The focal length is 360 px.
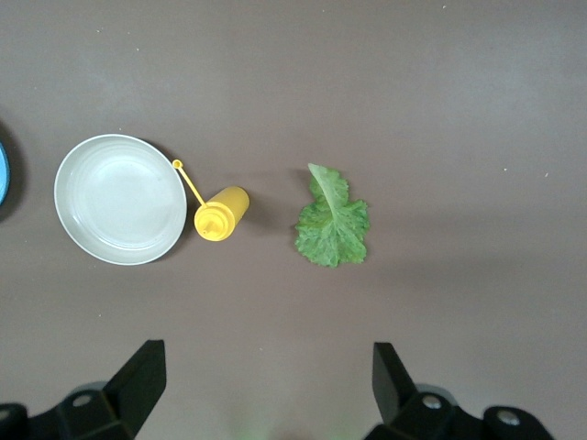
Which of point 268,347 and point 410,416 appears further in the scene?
point 268,347

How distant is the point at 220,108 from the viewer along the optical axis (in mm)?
517

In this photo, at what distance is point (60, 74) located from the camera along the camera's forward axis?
51.0cm

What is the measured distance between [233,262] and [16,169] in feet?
1.187

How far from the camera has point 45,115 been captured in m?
0.523

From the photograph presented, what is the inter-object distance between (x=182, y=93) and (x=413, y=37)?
1.109 ft

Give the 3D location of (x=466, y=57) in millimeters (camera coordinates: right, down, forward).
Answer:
(242, -233, 499)

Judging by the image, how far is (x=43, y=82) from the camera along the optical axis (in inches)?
20.18

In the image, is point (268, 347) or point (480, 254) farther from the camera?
point (268, 347)

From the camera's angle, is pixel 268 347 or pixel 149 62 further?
pixel 268 347

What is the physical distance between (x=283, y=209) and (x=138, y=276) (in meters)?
0.263

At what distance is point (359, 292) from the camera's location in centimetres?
58.0

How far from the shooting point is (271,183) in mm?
542

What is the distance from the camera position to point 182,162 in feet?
1.757

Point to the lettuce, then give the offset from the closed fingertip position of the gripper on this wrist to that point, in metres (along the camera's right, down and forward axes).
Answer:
(332, 221), offset (0.066, -0.060, 0.369)

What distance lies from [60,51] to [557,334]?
893mm

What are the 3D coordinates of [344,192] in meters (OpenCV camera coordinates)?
(0.072, -0.044, 0.528)

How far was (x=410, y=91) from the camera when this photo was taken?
0.510m
